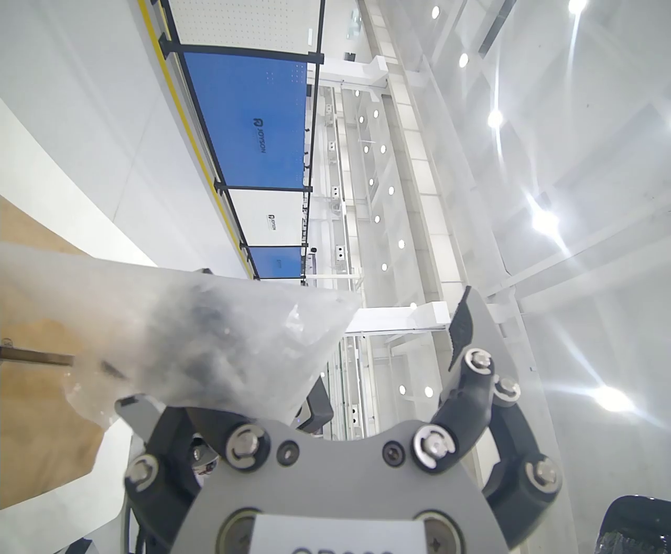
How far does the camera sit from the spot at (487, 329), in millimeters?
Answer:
95 mm
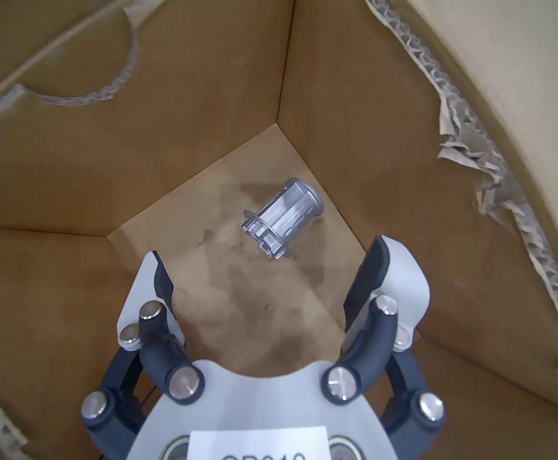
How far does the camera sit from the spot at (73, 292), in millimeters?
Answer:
135 mm
